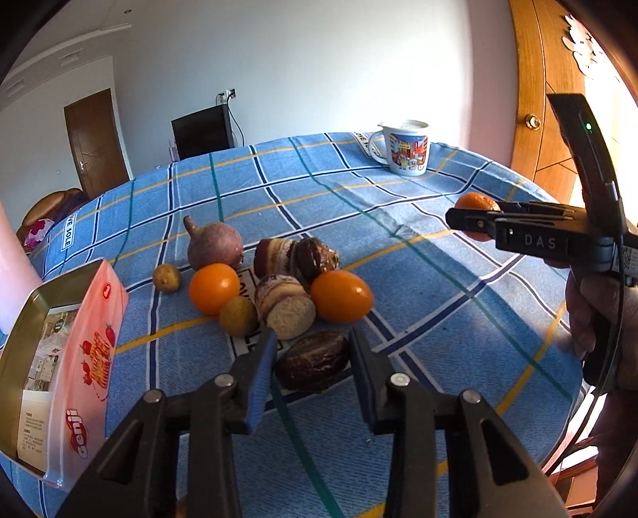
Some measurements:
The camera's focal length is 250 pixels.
the purple round fruit at column 215, row 245 distance to camera (cm): 18
point-to-point distance the dark brown wrinkled fruit at column 313, row 365–the purple round fruit at column 215, row 245 (cm): 13
viewer distance to the dark brown wrinkled fruit at column 313, row 365 (cm): 10
measured distance the point at column 216, row 185 to the point at column 406, row 130 (cm): 33
